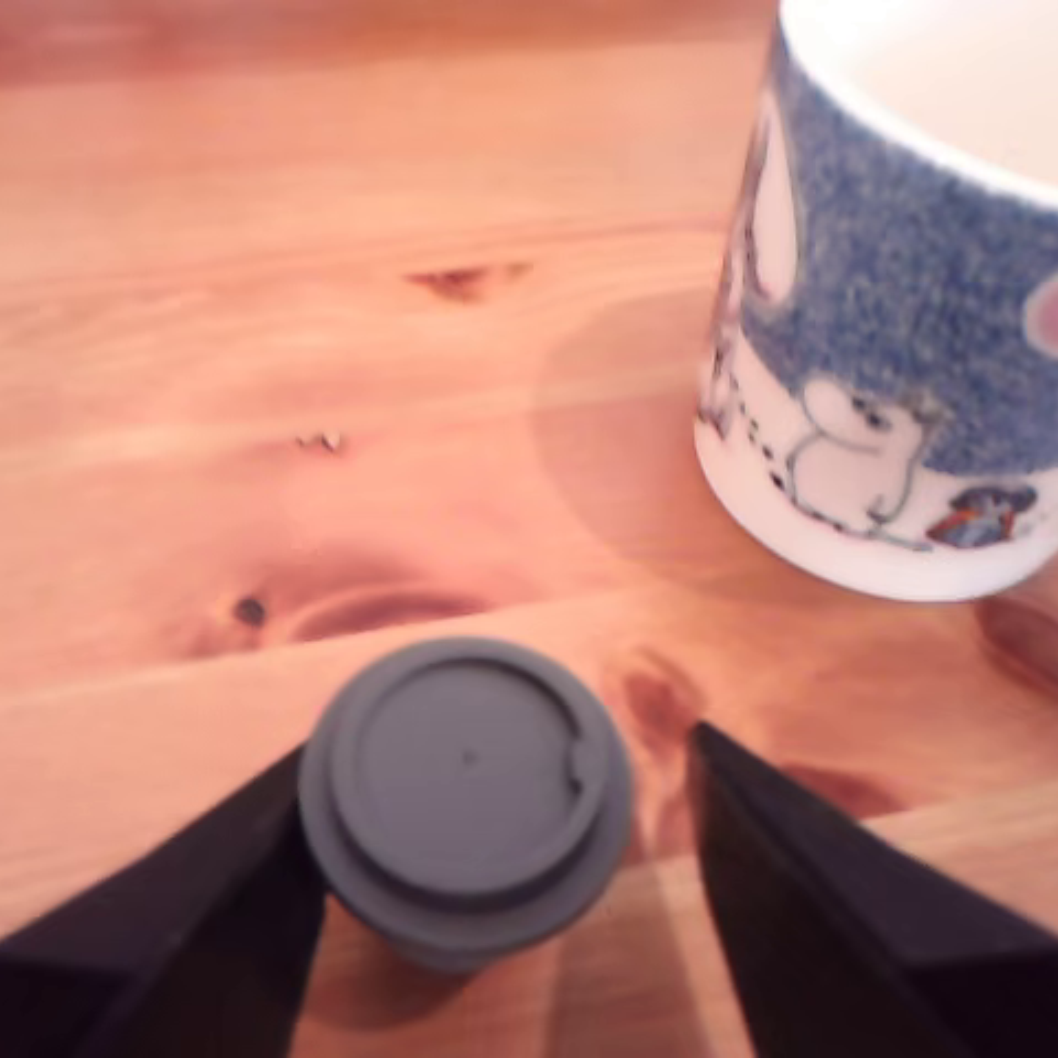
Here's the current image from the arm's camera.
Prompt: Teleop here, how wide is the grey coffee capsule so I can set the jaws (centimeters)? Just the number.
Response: 3.4

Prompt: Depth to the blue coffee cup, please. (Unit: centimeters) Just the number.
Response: 12.9

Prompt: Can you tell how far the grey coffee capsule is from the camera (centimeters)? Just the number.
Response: 10.3

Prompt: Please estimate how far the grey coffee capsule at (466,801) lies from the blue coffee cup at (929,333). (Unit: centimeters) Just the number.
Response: 8.4

